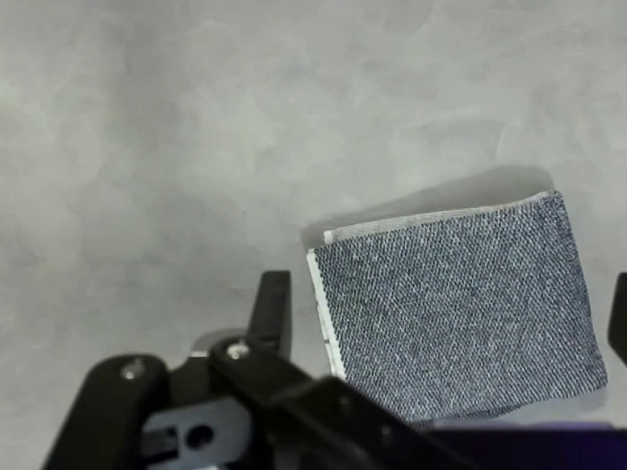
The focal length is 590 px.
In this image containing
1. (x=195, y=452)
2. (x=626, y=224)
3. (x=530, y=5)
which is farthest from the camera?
(x=626, y=224)

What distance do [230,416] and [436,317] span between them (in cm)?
38.4

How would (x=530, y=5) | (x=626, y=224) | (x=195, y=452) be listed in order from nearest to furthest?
1. (x=195, y=452)
2. (x=530, y=5)
3. (x=626, y=224)

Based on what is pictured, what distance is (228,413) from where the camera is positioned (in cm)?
11.4

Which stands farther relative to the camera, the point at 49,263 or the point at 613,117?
the point at 49,263

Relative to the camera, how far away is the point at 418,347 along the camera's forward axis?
48.8 centimetres

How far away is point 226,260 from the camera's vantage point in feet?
1.696

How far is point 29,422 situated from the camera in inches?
22.48

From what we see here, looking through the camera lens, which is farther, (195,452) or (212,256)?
(212,256)

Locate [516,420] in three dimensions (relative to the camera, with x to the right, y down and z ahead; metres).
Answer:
(0.189, 0.173, 0.544)

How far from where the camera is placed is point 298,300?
52.2 centimetres

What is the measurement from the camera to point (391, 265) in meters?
0.472

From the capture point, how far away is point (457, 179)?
48.6 cm

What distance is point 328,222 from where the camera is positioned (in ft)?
1.647

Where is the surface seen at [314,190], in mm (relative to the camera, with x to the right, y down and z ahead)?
(1, -37, 496)

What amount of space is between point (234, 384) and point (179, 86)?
0.412 meters

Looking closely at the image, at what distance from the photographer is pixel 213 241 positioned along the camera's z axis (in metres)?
0.513

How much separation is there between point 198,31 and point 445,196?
0.784 feet

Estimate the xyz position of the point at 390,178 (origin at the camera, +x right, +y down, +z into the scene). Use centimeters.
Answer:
(6.4, -4.7, 48.9)

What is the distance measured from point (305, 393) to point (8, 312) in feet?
1.720

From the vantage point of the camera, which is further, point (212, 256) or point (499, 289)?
point (212, 256)

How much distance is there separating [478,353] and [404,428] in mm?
420
